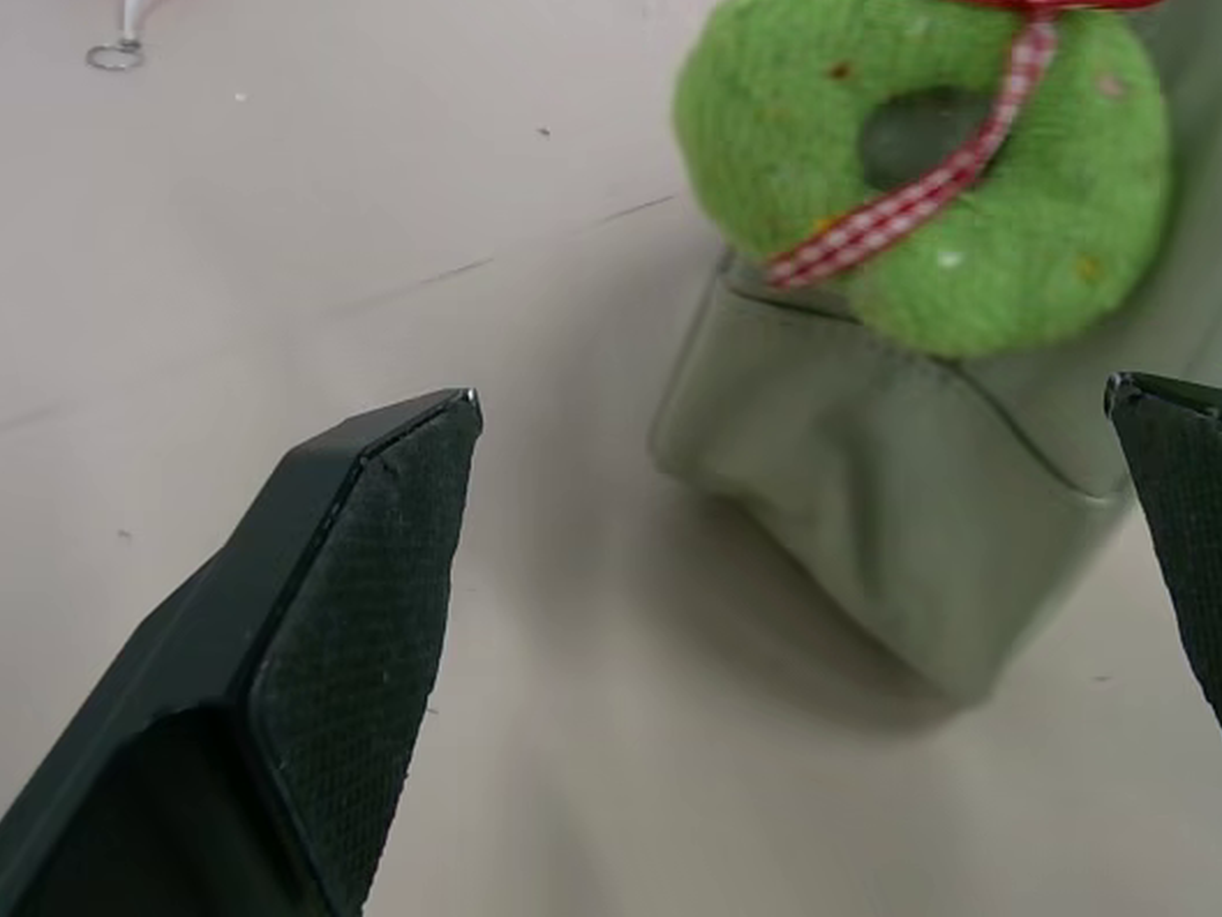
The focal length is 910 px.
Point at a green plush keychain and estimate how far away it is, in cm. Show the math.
Position in the image: (925, 125)
Endpoints: (674, 114), (1170, 169)
Size in the image = sqrt((1170 - 674)**2 + (169 - 114)**2) = 499 px
Actual size ~ 7.5 cm
Depth = focal length * actual size / size in the image = 910 * 7.5 / 499 = 13.7 cm
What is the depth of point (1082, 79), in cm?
12.8
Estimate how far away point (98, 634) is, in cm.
16.6
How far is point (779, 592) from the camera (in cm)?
20.9
